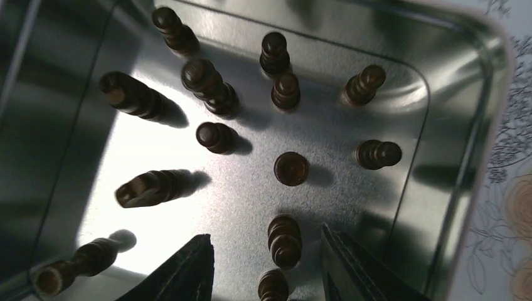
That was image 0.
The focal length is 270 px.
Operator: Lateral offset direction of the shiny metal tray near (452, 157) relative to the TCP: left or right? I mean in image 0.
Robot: right
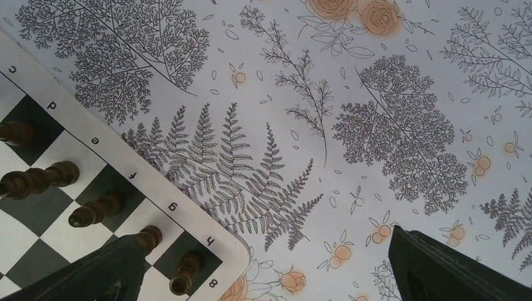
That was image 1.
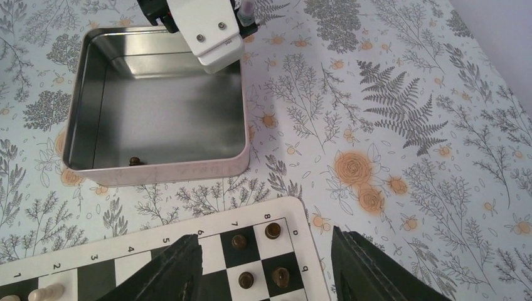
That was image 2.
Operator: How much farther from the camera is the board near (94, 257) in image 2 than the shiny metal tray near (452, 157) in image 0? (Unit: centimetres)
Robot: 17.1 cm
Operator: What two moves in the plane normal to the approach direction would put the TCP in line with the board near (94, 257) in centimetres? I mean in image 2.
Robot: left: 18.7 cm; down: 14.7 cm
